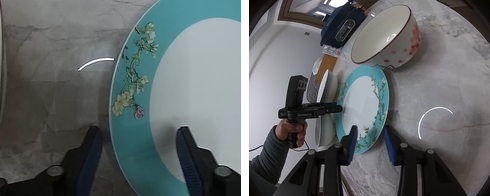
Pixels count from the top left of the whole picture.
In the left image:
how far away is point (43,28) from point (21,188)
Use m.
around 0.083 m
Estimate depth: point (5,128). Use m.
around 0.109 m
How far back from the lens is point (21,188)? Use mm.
around 68 mm
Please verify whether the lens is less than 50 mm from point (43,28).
no
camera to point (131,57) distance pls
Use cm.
around 11.0 cm
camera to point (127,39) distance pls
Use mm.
around 109 mm
